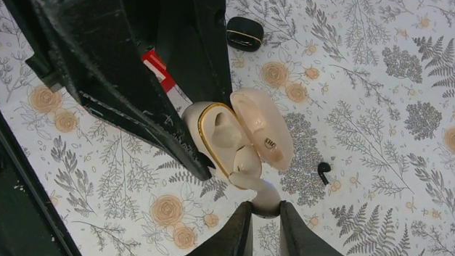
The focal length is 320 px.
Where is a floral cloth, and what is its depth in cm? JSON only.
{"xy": [398, 83], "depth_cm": 47.0}
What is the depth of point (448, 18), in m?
0.50
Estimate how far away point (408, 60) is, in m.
0.48
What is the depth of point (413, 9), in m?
0.49
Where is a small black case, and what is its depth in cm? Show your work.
Pixel: (244, 30)
Endpoints: (240, 49), (247, 18)
Span in pixels = √((247 - 240)² + (49 - 18)²) = 32 px
True span ≈ 4.3 cm
Distance = focal length × true span / span in pixels = 320 × 4.3 / 32 = 43.0 cm
